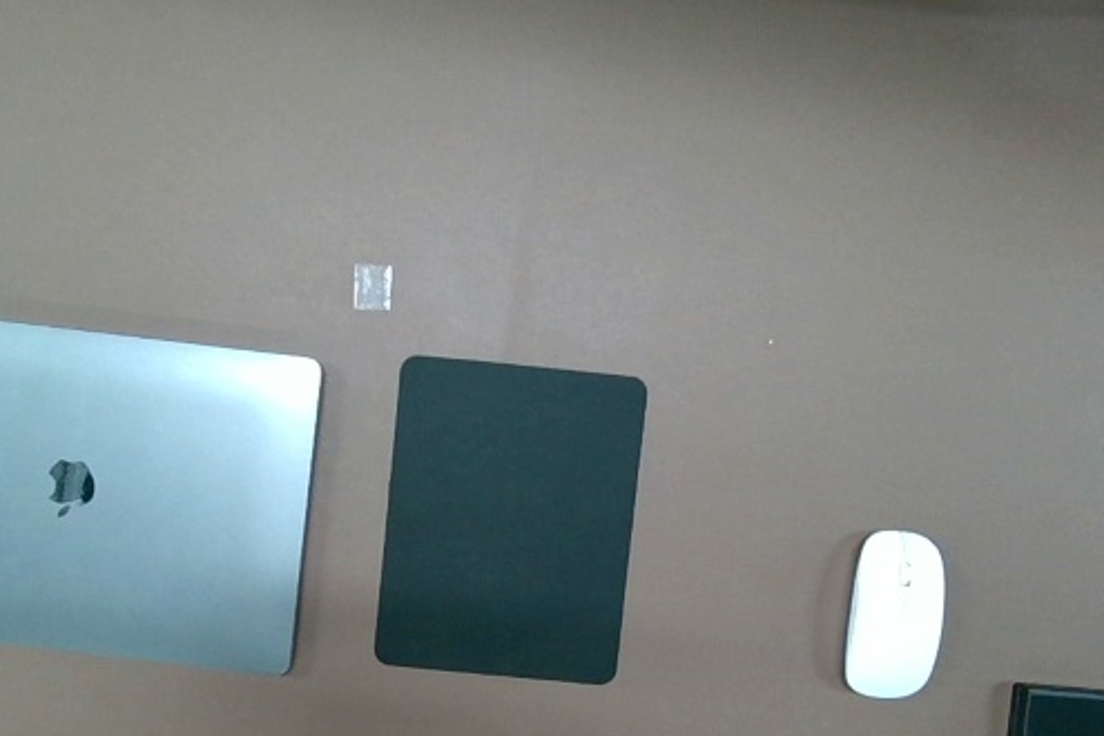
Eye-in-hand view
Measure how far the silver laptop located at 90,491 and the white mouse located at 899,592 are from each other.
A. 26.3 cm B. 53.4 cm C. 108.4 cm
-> B. 53.4 cm
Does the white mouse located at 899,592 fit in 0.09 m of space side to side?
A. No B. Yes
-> B. Yes
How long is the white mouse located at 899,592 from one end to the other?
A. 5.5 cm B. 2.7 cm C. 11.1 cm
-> C. 11.1 cm
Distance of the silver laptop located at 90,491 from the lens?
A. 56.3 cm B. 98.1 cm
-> A. 56.3 cm
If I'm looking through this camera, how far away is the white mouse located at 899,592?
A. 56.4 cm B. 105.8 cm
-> A. 56.4 cm
